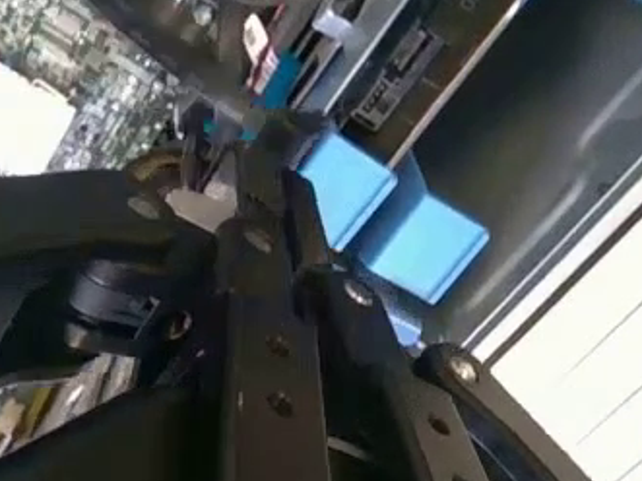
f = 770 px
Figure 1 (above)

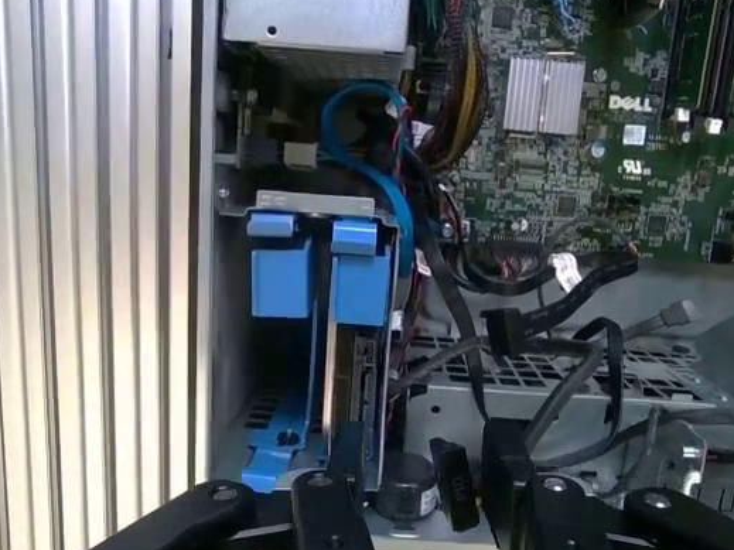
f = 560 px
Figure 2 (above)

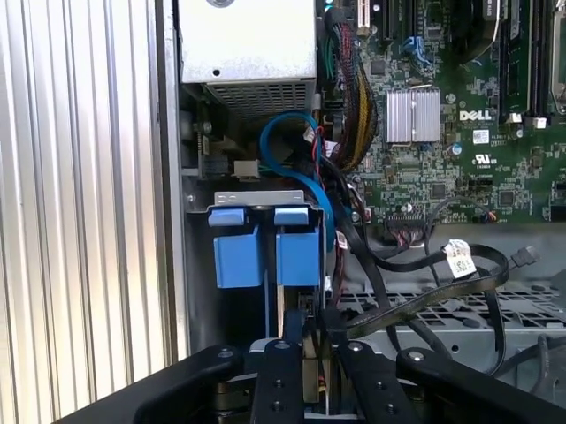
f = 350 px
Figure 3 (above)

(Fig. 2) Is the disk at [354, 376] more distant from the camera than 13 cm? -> Yes.
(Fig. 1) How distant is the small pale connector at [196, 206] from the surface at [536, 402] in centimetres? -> 35.3 cm.
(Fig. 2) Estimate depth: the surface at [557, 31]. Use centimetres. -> 31.7 cm.
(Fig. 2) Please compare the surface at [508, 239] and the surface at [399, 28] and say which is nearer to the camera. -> The surface at [399, 28].
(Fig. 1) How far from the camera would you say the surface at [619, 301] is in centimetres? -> 40.8 cm.
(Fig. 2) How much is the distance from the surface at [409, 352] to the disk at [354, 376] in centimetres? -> 10.9 cm.
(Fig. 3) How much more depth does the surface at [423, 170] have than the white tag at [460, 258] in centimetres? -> 10.2 cm.
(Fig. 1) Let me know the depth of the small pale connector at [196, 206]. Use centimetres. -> 12.4 cm.
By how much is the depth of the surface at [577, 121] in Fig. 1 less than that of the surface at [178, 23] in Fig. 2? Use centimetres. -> 11.1 cm.
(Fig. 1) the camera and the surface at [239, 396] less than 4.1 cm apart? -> No.
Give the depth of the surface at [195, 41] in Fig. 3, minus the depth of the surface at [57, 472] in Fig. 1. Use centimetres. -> 8.9 cm.
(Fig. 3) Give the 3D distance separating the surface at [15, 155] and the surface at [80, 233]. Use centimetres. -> 9.8 cm.
